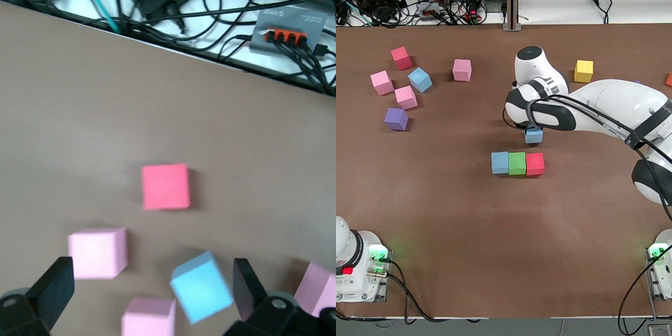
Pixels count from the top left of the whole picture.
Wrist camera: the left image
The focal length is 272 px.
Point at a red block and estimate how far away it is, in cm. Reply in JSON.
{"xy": [166, 185], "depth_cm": 36.7}
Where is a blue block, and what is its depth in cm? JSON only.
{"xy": [202, 287], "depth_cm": 35.3}
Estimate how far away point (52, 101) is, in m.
0.459
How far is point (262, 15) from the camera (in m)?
0.394
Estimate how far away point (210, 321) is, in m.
0.406
